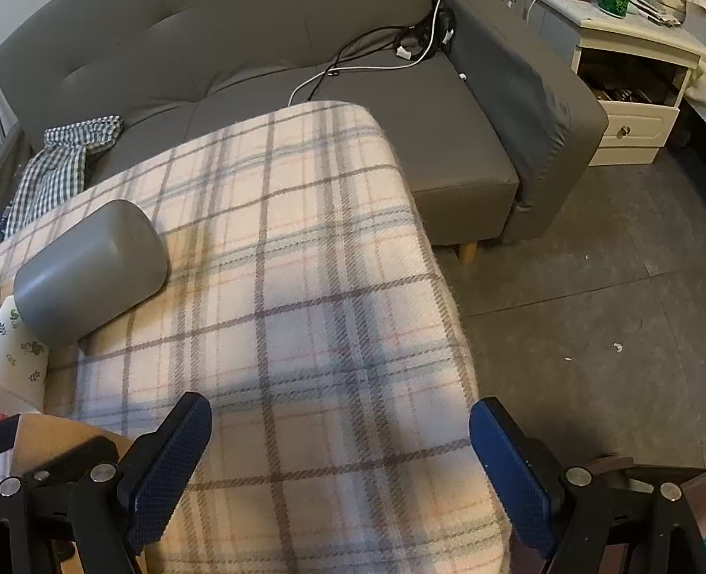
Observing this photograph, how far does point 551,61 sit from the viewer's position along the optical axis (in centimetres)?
41.6

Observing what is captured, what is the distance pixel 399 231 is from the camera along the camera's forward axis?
0.732ft

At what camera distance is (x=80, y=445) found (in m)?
0.118

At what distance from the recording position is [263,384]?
189mm

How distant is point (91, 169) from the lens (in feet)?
2.243

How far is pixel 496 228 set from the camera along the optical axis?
2.037ft

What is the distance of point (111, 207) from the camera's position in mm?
188

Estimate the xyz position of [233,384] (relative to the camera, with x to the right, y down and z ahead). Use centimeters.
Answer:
(-6.6, 5.4, 19.2)

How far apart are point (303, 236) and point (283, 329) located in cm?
6.3

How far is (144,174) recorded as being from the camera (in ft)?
0.997

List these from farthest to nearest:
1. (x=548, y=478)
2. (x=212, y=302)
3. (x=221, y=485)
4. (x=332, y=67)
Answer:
(x=332, y=67)
(x=212, y=302)
(x=221, y=485)
(x=548, y=478)

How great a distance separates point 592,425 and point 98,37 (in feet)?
4.526

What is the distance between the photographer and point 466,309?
2.356 feet

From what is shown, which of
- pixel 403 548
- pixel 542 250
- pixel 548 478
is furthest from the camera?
pixel 542 250

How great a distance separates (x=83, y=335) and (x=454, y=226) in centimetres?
56.0

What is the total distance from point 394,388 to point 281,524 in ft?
0.297

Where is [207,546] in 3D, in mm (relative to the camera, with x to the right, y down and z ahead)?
(-76, 137, 148)

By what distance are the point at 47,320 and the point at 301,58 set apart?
30.45 inches

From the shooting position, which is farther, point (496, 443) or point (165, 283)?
point (165, 283)

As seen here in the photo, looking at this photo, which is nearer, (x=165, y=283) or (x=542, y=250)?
(x=165, y=283)

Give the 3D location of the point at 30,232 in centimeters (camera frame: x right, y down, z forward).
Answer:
(-38.9, -7.0, 31.3)

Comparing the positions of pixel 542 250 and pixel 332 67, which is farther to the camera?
pixel 542 250

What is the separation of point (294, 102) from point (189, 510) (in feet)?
2.261
